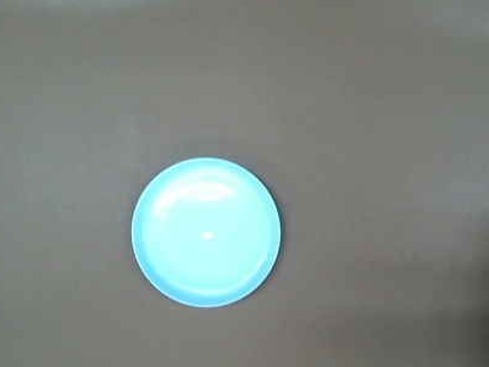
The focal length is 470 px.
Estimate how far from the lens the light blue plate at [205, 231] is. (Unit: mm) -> Roughly 599 mm from the viewpoint.
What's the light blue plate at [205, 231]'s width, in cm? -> I'd put it at 18.4 cm.
